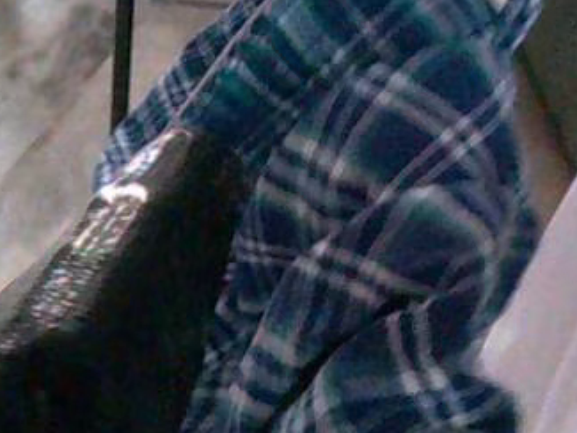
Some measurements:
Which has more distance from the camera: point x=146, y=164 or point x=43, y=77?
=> point x=43, y=77
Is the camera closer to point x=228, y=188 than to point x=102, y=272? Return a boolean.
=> False
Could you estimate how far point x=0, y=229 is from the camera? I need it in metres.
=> 0.903
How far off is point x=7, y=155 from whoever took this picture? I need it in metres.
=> 0.968
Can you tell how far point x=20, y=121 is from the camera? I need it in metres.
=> 1.005
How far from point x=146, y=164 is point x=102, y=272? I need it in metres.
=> 0.021
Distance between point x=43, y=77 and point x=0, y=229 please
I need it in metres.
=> 0.265
